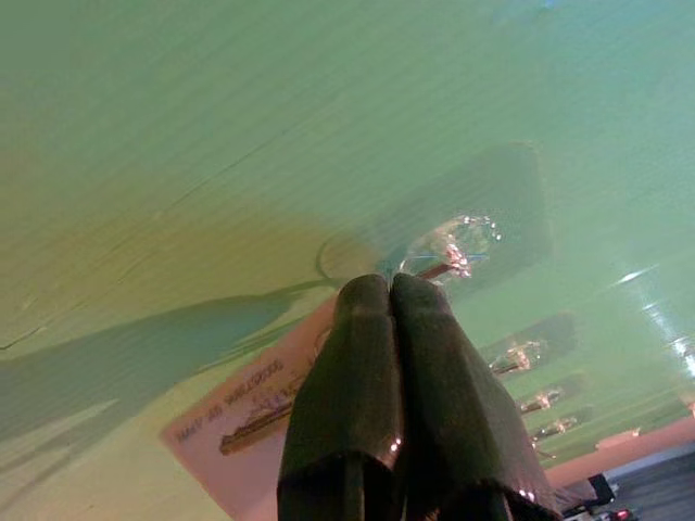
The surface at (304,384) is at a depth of 0.071 meters.
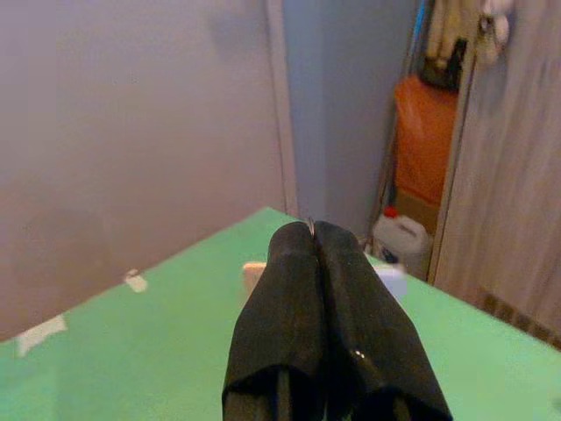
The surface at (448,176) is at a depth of 0.781 meters.
